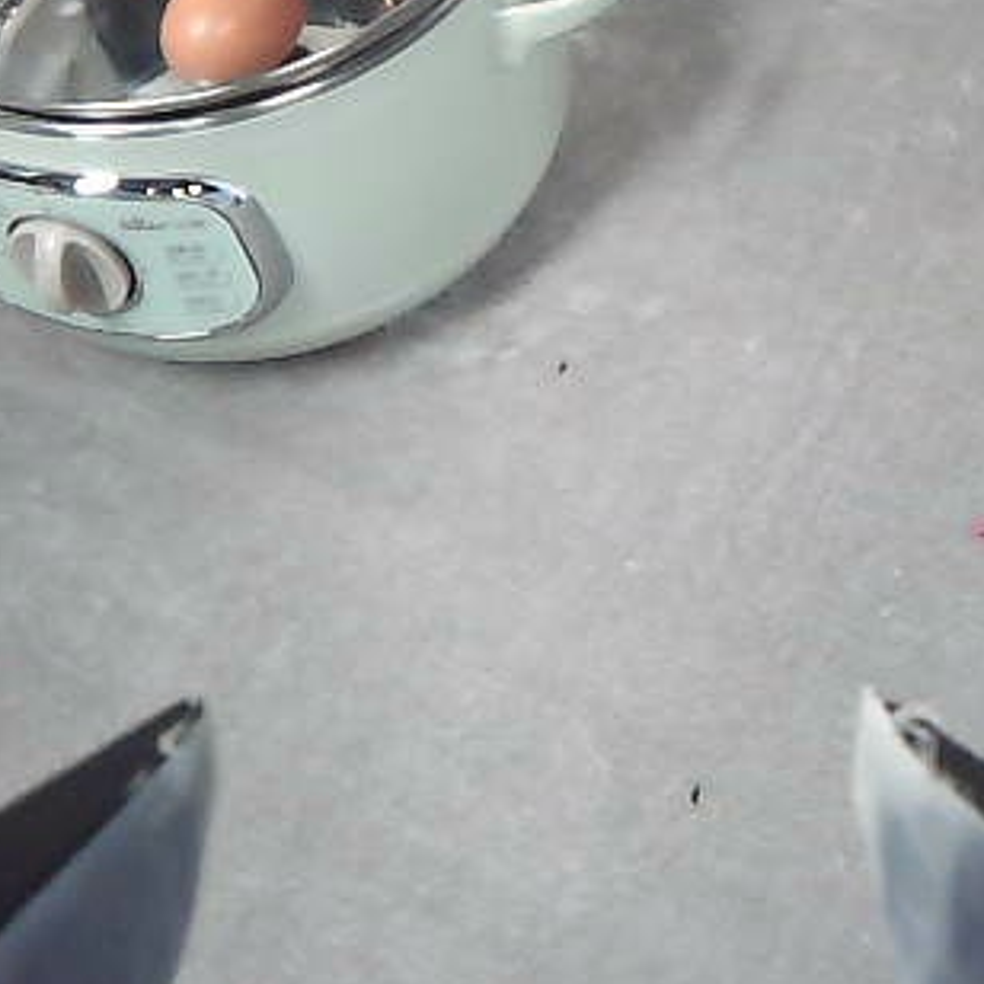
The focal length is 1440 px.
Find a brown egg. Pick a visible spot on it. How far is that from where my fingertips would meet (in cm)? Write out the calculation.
Where the fingertips would meet: pixel (561, 736), depth ≈ 13.4 cm
Brown egg: pixel (234, 11), depth ≈ 49.7 cm
Ahead = object depth − fingertip depth = 49.7 − 13.4 = 36.3 cm
Right of the fingertips ≈ -11.3 cm
Down from the fingertips ≈ -18.0 cm
Total distance = √(ahead² + right² + down²) = √(36.3² + (-11.3)² + (-18.0)²) = 42.1 cm
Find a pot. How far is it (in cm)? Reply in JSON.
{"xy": [381, 212], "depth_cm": 46.0}
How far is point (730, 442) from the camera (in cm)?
50.0
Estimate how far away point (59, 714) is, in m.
0.46
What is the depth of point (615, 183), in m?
0.56
